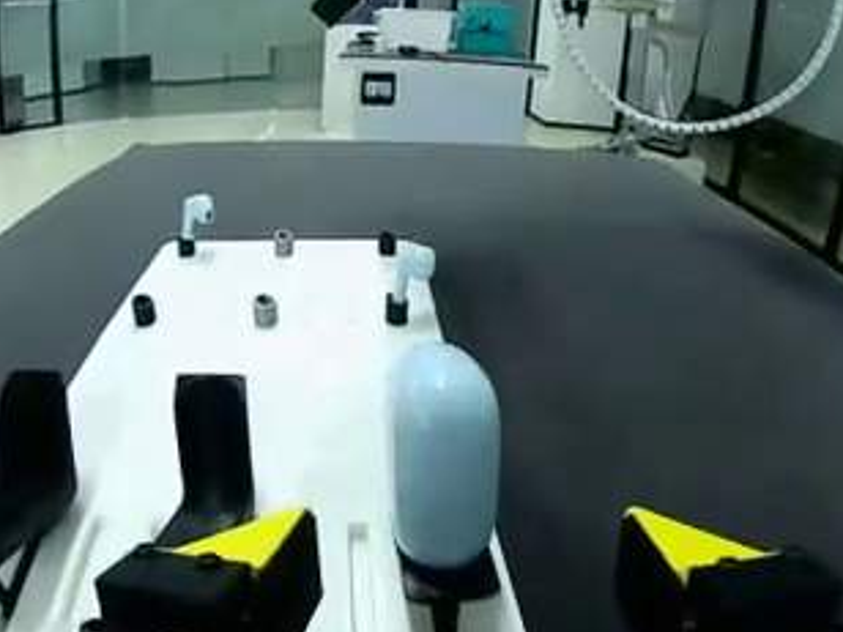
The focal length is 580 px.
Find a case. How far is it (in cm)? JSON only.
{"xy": [444, 452], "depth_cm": 10.5}
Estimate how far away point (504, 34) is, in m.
2.828
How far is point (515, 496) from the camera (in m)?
0.176
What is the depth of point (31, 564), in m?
0.112
